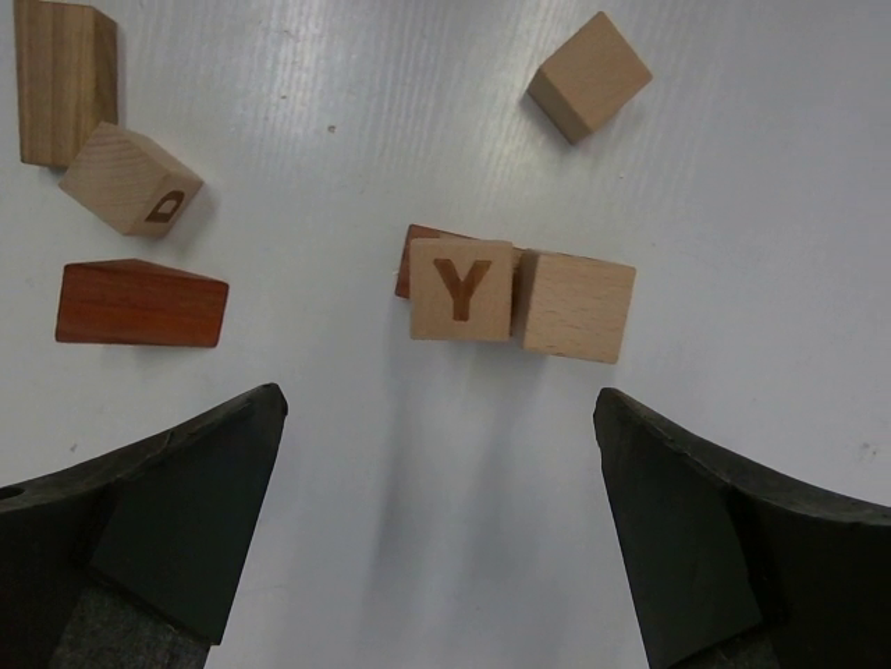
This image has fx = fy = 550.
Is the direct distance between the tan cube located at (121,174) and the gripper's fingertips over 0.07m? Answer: Yes
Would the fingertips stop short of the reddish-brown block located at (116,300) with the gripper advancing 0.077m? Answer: No
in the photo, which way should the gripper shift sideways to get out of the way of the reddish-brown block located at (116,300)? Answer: Right
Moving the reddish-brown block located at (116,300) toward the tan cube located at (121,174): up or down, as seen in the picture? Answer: Up
